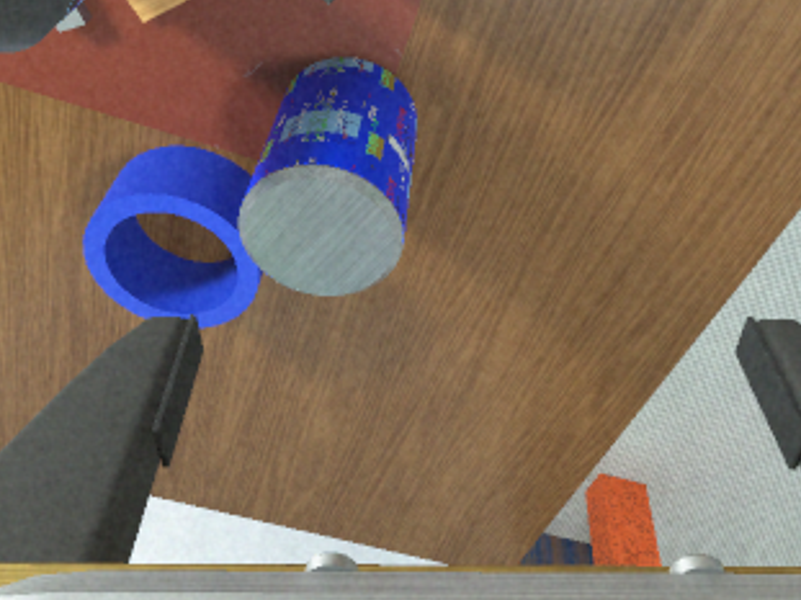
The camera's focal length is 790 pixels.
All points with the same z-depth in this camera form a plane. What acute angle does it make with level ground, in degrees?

Roughly 43 deg.

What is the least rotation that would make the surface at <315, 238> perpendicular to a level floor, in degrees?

Roughly 90 deg.

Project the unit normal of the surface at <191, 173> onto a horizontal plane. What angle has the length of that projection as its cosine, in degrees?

Roughly 0 deg.

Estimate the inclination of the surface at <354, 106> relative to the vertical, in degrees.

Roughly 0 deg.

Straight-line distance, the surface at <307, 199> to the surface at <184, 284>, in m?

Roughly 0.19 meters.

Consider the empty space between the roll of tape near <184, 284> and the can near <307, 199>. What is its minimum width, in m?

Roughly 0.04 meters.

